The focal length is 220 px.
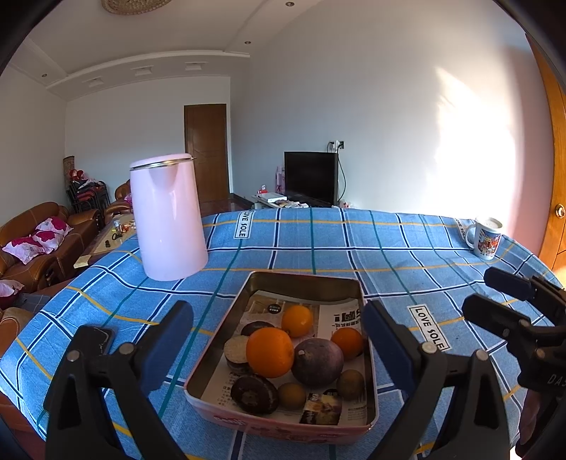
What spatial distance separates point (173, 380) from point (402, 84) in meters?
1.739

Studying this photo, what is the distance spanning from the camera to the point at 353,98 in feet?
4.572

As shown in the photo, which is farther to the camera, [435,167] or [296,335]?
[435,167]

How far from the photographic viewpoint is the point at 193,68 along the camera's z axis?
2.784 m

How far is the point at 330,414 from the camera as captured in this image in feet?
0.400

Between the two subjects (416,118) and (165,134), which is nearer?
(416,118)

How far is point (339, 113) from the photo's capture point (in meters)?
1.585

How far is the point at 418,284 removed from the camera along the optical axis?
0.319 meters

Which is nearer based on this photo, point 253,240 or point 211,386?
point 211,386

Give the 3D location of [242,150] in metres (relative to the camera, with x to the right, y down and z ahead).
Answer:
(-0.624, -1.654, 3.632)

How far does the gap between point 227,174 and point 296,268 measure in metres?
4.354

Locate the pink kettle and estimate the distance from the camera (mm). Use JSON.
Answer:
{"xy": [166, 219], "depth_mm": 322}

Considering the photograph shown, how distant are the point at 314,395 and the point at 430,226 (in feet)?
1.746

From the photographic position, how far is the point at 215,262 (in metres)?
0.412

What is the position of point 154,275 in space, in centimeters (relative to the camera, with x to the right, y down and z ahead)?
(-22.5, 6.2, 34.8)

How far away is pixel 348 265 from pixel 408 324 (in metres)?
0.173

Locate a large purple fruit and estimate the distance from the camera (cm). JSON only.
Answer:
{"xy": [317, 361], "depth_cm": 16.1}

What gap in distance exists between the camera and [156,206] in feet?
1.006

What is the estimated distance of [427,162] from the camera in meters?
1.058

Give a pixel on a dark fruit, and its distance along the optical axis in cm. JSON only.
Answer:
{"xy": [254, 388], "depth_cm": 14.8}

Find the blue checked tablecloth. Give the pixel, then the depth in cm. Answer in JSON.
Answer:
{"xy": [389, 248], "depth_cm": 44.0}

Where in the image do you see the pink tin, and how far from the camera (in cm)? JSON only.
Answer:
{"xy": [219, 343], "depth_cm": 19.8}
